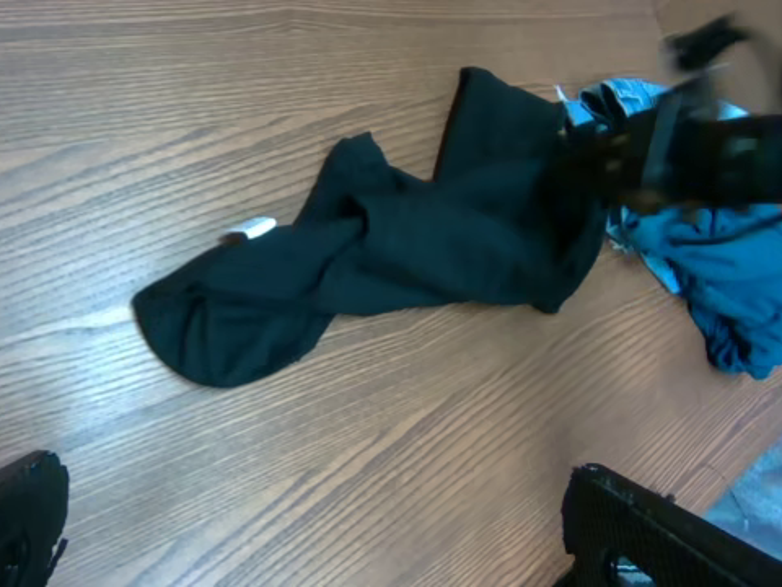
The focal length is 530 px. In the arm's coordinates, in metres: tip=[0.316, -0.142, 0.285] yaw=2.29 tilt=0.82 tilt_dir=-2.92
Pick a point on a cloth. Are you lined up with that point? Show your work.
Cloth: at (395, 243)
Where the gripper would land if it went straight down: (114, 437)
Offset right in the picture ≈ 0.202 m
Offset up in the picture ≈ 0.156 m
Picture right, in the arm's axes = (cos(yaw), sin(yaw)) = (cos(2.29), sin(2.29)) = (-0.659, 0.752)
Picture up, in the arm's axes = (-sin(yaw), cos(yaw)) = (-0.752, -0.659)
Move = offset right × picture right + offset up × picture up = 0.202 × (-0.659, 0.752) + 0.156 × (-0.752, -0.659) = (-0.250, 0.049) m
New position = tip + move = (0.316, -0.142) + (-0.250, 0.049) = (0.066, -0.093) m
Distance to move = √((-0.250)² + 0.049²) = 0.255 m
Lined up (within 0.02 m)? 0.255 ≥ 0.02, so no
